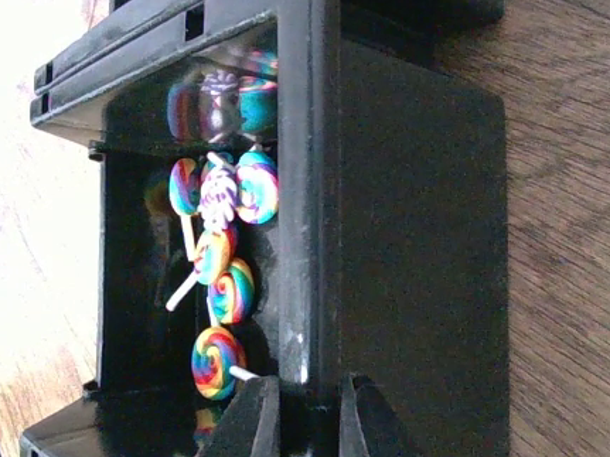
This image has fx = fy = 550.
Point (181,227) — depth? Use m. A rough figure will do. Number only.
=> 0.24
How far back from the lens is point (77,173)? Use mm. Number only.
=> 363
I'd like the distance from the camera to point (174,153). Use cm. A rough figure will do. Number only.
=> 23
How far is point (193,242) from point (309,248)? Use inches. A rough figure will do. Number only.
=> 6
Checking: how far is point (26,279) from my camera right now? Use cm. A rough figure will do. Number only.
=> 43
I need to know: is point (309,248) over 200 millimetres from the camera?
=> No.
